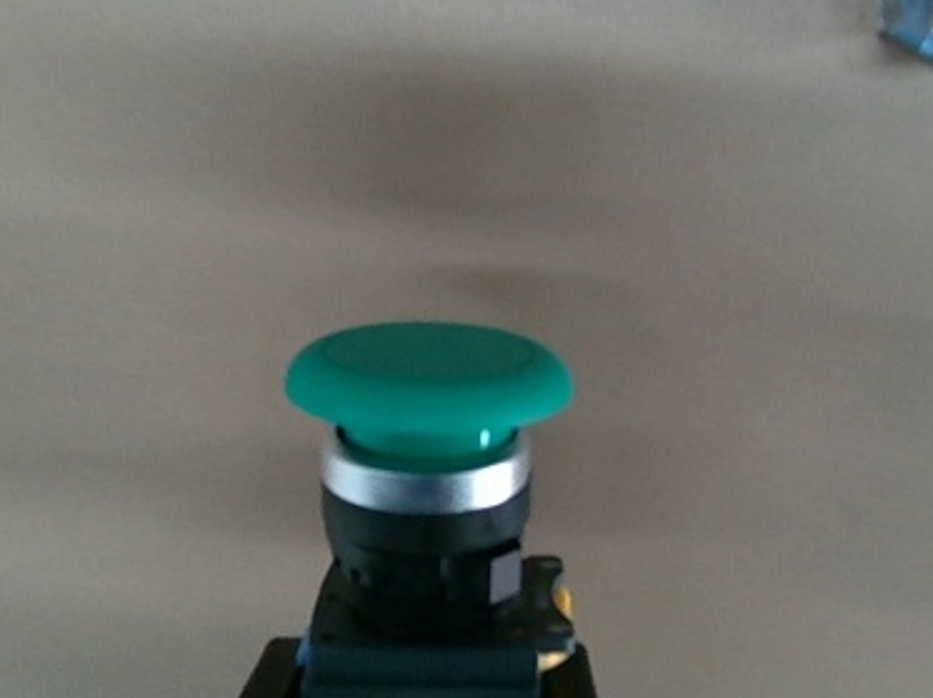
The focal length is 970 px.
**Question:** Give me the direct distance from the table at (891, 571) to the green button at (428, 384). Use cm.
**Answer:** 18.2 cm

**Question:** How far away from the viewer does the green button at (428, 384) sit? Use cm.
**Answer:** 13.5 cm

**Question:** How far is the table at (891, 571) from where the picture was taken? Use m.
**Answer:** 0.263 m

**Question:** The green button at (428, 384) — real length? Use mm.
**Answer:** 41 mm

